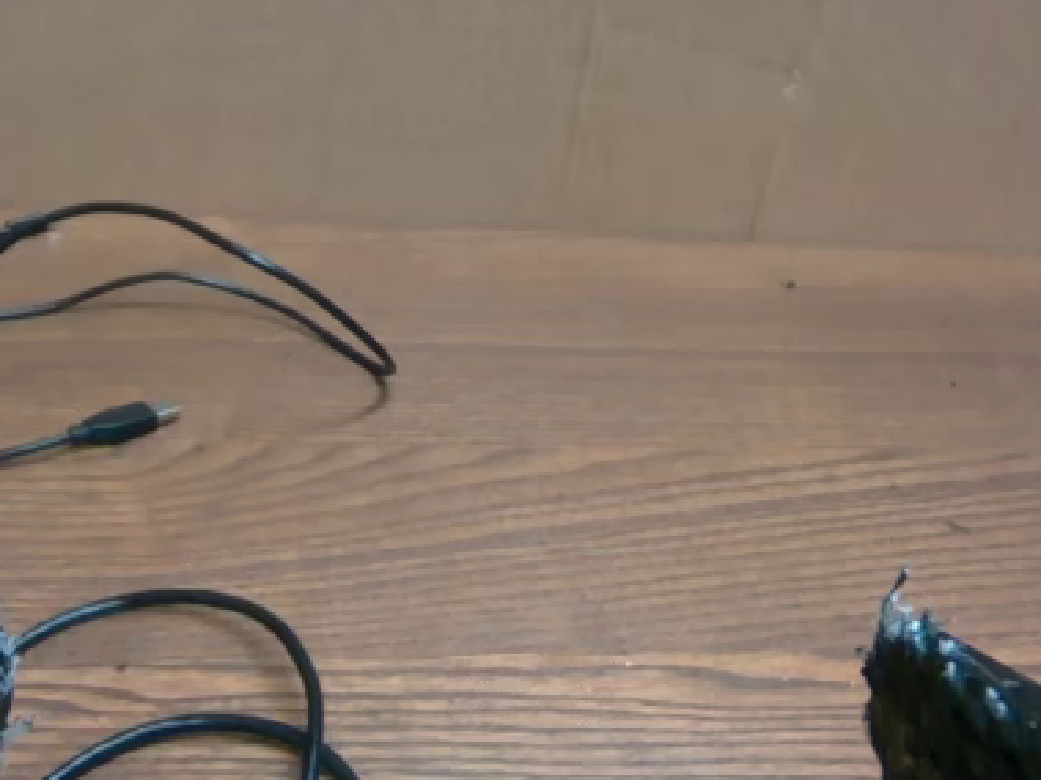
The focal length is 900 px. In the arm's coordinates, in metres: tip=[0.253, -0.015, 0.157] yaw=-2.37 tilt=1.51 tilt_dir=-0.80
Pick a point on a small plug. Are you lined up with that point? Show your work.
Small plug: at (130, 421)
Where the gripper would land if it went straight down: below the picture
Offset right in the picture: about -0.126 m
Offset up in the picture: about 0.255 m
Picture right, in the arm's axes = (cos(yaw), sin(yaw)) = (cos(-2.37), sin(-2.37)) = (-0.717, -0.697)
Picture up, in the arm's axes = (-sin(yaw), cos(yaw)) = (0.697, -0.717)
Move = offset right * picture right + offset up * picture up = -0.126 * (-0.717, -0.697) + 0.255 * (0.697, -0.717) = (0.268, -0.095) m
New position = tip + move = (0.253, -0.015) + (0.268, -0.095) = (0.521, -0.110) m
Distance to move = sqrt(0.268^2 + (-0.095)^2) = 0.284 m
Lined up (within 0.02 m)? 0.284 >= 0.02, so no
